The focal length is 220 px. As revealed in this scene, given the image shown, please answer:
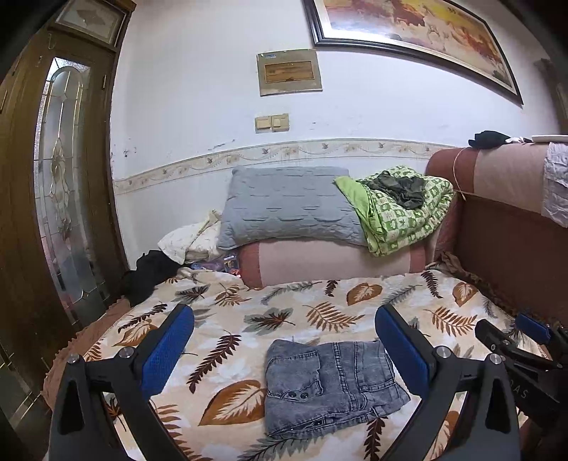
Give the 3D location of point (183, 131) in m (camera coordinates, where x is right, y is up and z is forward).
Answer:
(-0.567, 0.640, 1.024)

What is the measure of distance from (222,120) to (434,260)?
49.56 inches

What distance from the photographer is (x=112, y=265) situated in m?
1.049

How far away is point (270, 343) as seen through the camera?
1.709 feet

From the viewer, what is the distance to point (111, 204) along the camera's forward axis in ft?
3.377

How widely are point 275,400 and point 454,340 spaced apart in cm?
46.3

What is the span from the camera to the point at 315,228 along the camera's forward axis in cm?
82.1

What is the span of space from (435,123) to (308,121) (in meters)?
0.773

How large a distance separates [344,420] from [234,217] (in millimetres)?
778

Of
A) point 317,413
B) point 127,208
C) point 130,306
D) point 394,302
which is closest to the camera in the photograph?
point 317,413

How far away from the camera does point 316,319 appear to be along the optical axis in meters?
0.610

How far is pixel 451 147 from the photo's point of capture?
924 millimetres

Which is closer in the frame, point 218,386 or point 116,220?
point 218,386

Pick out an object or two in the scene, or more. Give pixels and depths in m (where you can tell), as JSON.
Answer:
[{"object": "green patterned quilt", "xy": [401, 213], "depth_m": 0.711}, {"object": "grey pillow", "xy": [288, 209], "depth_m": 0.841}, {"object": "leaf-patterned blanket", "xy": [241, 319], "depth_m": 0.636}, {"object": "pink bolster", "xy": [330, 262], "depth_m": 0.838}, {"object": "black garment", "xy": [149, 273], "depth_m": 0.800}, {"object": "wooden door", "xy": [53, 195]}]

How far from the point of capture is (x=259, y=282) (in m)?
0.873

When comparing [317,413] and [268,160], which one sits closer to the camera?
[317,413]

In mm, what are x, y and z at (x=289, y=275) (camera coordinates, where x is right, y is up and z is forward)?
(23, -125, 862)

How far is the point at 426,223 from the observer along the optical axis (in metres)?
0.738
